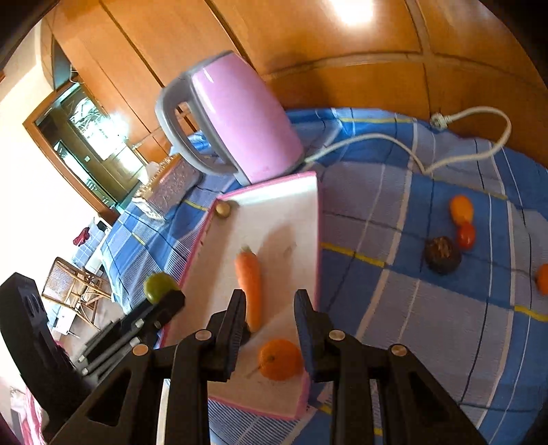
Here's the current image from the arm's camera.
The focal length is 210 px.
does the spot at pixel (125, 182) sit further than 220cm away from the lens yes
